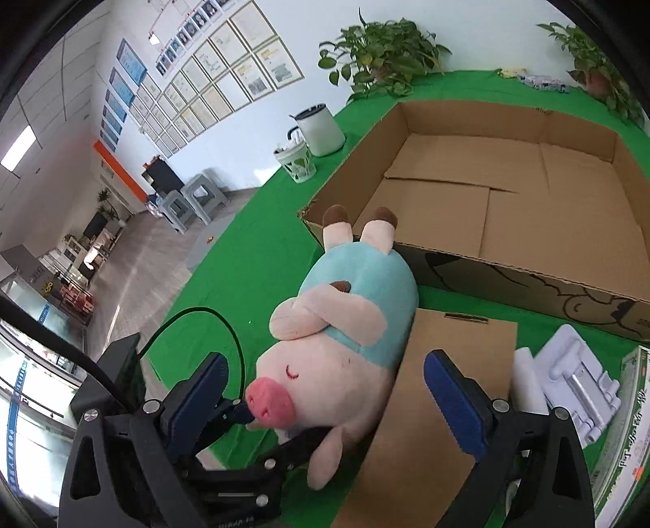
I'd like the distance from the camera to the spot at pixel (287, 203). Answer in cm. The spot at pixel (287, 203) is at a depth of 52.9 centimeters.
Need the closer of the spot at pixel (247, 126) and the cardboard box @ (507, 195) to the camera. Of the spot at pixel (247, 126) and the cardboard box @ (507, 195), the lower depth value goes to the cardboard box @ (507, 195).
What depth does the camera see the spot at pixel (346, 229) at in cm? The camera is separated from the spot at pixel (346, 229) by 26.5 centimeters.
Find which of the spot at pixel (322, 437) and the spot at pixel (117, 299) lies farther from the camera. Seen from the camera, of the spot at pixel (322, 437) and the spot at pixel (117, 299) the further one is the spot at pixel (117, 299).
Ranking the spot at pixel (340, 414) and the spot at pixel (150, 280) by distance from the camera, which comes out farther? In terms of distance to the camera, between the spot at pixel (340, 414) and the spot at pixel (150, 280) the larger belongs to the spot at pixel (150, 280).
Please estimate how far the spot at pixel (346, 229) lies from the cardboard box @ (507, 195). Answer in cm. The Euclidean distance from the spot at pixel (346, 229) to the cardboard box @ (507, 195) measures 27.6 centimeters.
